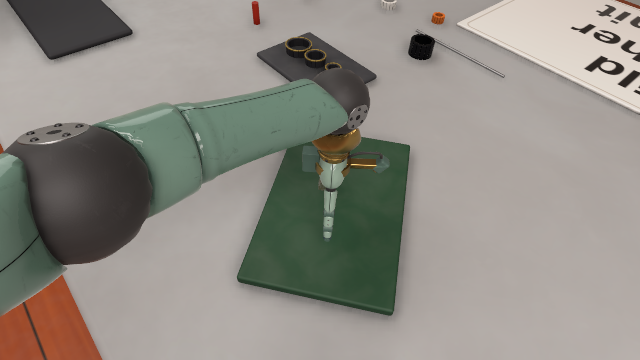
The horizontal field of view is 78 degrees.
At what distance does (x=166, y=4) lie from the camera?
1001mm

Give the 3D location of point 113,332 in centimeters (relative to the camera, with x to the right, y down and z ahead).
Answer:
(-24.1, 17.8, 46.5)

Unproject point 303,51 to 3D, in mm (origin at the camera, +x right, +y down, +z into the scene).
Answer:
(-34, -267, 825)

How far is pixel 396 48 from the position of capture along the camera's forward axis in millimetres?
898

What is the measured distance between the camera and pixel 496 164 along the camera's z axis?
0.67 meters

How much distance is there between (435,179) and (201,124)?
1.453 feet

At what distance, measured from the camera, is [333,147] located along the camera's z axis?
0.42 metres

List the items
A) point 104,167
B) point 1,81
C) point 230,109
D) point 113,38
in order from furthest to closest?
point 113,38 > point 1,81 > point 230,109 > point 104,167

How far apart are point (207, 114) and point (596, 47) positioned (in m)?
0.98

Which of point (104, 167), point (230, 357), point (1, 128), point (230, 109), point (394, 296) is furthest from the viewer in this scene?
point (1, 128)

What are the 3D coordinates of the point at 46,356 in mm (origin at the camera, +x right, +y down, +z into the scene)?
(-810, 523, 1177)

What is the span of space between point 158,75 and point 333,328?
0.61m

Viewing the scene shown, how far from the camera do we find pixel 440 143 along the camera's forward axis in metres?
0.69

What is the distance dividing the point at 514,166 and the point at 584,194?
0.360 ft

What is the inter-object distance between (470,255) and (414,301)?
0.11 m

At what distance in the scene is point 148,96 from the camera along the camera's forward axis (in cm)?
75.6

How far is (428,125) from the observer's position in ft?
2.38

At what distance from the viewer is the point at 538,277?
52.9 cm

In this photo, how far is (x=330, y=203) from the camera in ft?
1.58

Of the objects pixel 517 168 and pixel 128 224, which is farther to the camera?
pixel 517 168

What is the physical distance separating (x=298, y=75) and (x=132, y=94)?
0.32 metres

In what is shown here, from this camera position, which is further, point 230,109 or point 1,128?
point 1,128
